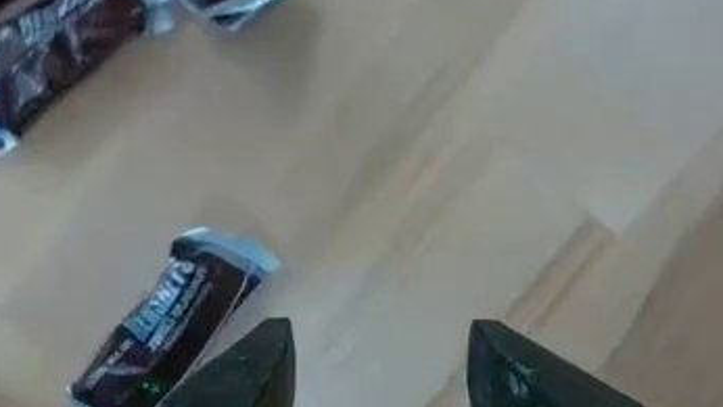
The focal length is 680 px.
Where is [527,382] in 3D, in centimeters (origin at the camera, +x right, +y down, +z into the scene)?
(2.0, 2.2, 8.1)

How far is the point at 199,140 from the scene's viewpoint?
20.7cm

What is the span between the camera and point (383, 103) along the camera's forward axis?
0.204 m

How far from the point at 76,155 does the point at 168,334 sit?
2.53 inches

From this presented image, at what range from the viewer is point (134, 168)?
20.8cm

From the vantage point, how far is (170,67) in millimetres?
206

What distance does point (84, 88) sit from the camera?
207 millimetres

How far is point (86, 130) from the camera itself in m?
0.208

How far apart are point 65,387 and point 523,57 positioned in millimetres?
177

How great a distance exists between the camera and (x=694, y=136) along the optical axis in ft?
0.659

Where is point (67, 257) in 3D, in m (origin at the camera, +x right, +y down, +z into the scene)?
(-0.094, 0.017, 0.212)

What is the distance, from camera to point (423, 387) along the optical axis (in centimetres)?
20.9

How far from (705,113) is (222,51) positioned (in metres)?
0.142

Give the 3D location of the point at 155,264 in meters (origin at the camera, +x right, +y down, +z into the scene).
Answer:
(-0.065, 0.019, 0.210)

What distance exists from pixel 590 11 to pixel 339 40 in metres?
0.072

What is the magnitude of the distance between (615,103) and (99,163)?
0.157m

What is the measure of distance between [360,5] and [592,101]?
0.073 meters

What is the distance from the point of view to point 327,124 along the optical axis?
0.673 feet
